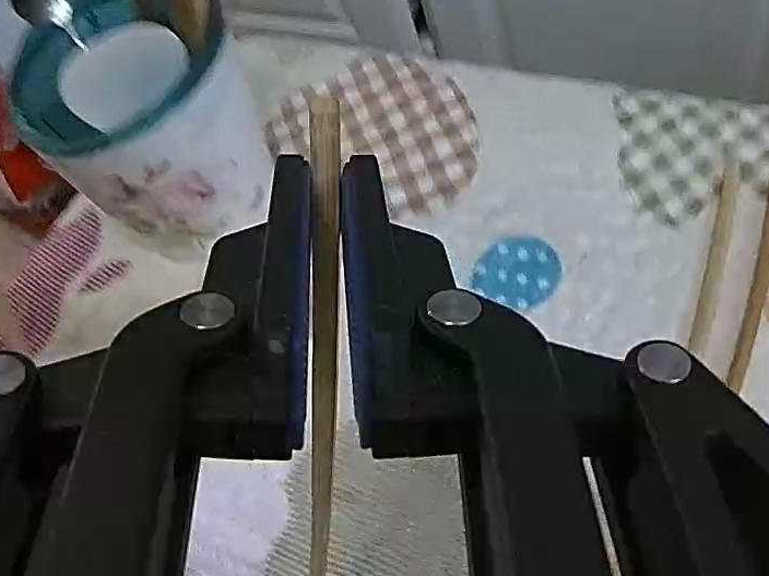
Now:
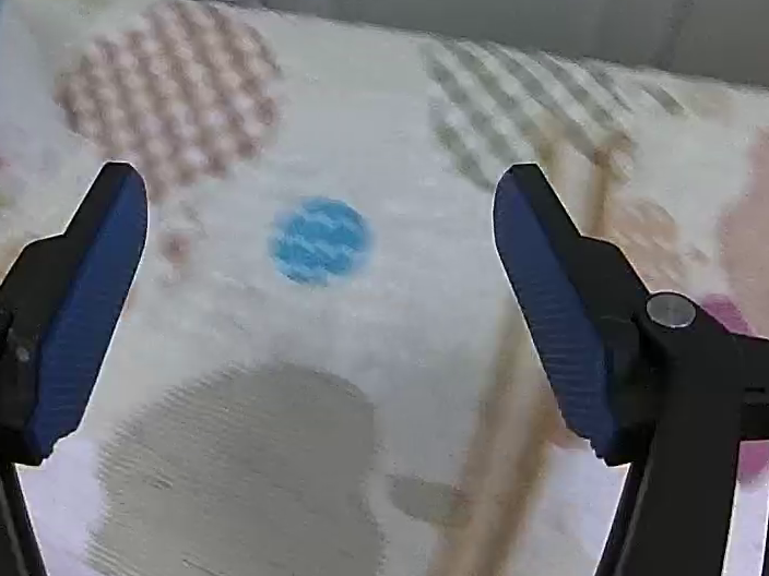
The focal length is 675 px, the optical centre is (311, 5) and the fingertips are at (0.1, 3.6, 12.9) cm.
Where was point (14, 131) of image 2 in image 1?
[229, 167]
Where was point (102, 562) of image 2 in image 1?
[279, 571]
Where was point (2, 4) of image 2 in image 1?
[226, 49]
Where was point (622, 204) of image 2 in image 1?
out of view
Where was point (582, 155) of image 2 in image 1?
[753, 192]
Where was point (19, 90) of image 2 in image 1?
[236, 129]
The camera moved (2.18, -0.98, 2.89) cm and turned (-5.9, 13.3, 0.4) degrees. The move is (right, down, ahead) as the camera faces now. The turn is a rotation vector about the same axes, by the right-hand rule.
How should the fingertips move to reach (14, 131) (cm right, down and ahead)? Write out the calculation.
Same point in image 1: (229, 167)
Lens distortion: too large to triangulate
Depth by eye ≈ 27.9 cm
Right of the camera ≈ -13.3 cm
Down from the camera ≈ 5.6 cm
Offset = (right, down, depth) - fingertips = (-13.3, 5.6, 27.9) - (0.1, 3.6, 12.9) = (-13.4, 2.0, 15.0) cm
Would the fingertips close on that exact spot? no
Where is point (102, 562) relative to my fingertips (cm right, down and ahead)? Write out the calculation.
Same point in image 1: (279, 571)
Lens distortion: too large to triangulate
Depth by eye ≈ 19.0 cm
Right of the camera ≈ -8.3 cm
Down from the camera ≈ 22.2 cm
Offset = (right, down, depth) - fingertips = (-8.3, 22.2, 19.0) - (0.1, 3.6, 12.9) = (-8.4, 18.6, 6.1) cm
Would the fingertips close on that exact spot? no
